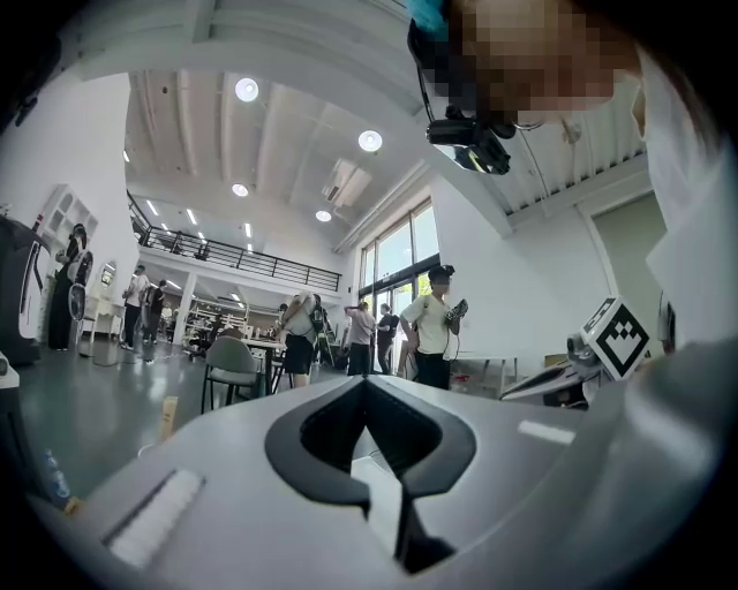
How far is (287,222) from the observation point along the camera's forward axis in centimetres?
660.5

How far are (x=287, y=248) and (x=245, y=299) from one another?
2724 millimetres

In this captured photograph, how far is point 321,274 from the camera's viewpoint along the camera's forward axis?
7.115m

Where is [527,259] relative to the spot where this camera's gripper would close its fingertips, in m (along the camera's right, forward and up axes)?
(2.193, 1.757, 0.510)

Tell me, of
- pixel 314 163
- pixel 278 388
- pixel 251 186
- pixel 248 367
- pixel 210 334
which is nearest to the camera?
pixel 248 367

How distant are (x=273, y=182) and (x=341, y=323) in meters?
5.976

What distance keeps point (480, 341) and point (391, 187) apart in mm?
4725

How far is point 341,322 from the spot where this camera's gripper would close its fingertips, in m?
6.508

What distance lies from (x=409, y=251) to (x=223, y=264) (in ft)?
19.657

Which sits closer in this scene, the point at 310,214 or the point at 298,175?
the point at 298,175

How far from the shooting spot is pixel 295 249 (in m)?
6.758

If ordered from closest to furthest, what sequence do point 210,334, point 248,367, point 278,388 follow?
point 248,367, point 278,388, point 210,334

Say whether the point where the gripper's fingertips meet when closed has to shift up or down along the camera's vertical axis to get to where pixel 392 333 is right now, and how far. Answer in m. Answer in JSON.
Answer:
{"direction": "down", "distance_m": 0.780}

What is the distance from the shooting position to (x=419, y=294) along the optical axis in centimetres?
400.6

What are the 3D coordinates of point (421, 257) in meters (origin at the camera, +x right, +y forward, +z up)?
(1.373, 4.190, 0.890)

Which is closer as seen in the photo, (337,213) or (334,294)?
(337,213)

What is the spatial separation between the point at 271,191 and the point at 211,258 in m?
3.442

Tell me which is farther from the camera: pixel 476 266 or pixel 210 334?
pixel 210 334

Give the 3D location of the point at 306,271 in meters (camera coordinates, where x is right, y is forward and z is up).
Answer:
(-2.405, 6.773, 0.878)

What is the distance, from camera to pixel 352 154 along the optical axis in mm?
4367

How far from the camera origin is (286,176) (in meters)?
5.321

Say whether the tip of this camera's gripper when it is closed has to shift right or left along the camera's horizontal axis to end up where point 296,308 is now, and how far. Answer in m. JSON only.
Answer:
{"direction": "left", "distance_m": 0.823}

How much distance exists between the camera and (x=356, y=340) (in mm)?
3142

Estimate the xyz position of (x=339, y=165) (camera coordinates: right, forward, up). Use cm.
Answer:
(-72.4, 412.0, 349.4)

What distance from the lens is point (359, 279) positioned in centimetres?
651.0

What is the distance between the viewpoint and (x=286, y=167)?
497.5 cm

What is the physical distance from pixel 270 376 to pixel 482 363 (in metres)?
2.740
